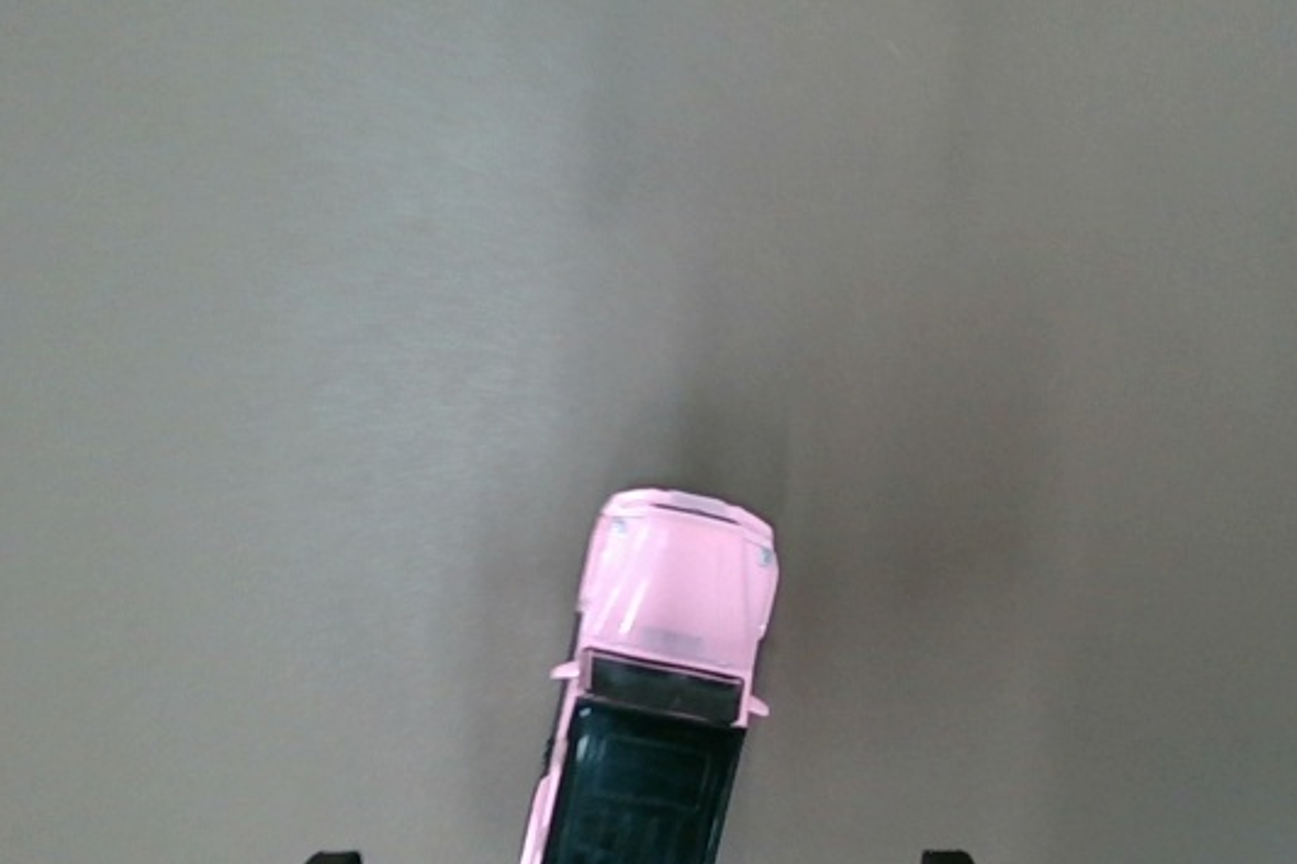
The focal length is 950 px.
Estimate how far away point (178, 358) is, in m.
0.253
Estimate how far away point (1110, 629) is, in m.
0.287
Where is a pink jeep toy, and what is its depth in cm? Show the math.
Location: (660, 704)
Endpoints: (559, 716), (737, 766)
Size in the image = sqrt((737 - 559)^2 + (766 - 716)^2) = 185 px
Real size: about 4.5 cm
Distance = focal length * real size / size in the image = 950 * 4.5 / 185 = 23.1 cm
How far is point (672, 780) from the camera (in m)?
0.225
